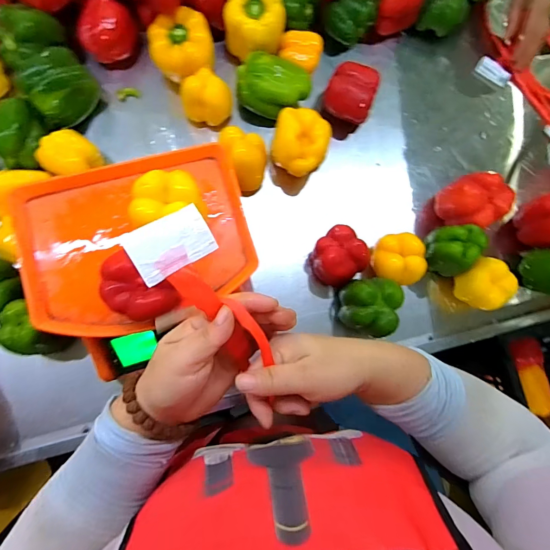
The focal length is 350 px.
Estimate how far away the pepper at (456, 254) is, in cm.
56.9
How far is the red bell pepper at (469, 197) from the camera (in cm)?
57.8
